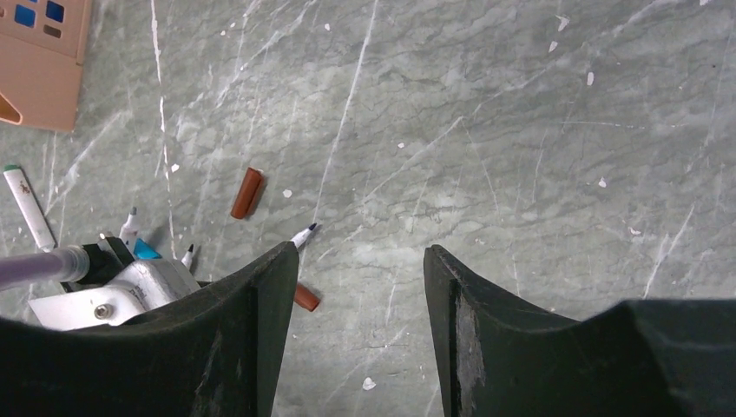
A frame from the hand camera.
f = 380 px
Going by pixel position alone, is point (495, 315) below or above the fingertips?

below

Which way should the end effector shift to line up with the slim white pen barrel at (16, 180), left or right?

left

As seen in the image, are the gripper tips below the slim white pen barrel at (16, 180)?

yes

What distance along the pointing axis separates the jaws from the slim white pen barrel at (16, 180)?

17.6 centimetres

